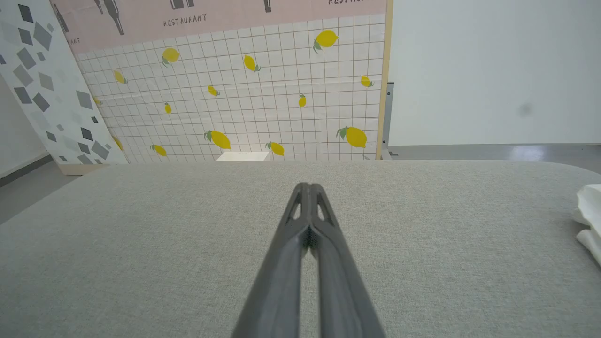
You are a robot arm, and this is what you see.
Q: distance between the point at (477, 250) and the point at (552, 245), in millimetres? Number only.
80
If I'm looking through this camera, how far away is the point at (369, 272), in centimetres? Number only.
22.1
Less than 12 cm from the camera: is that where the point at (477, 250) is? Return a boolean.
false
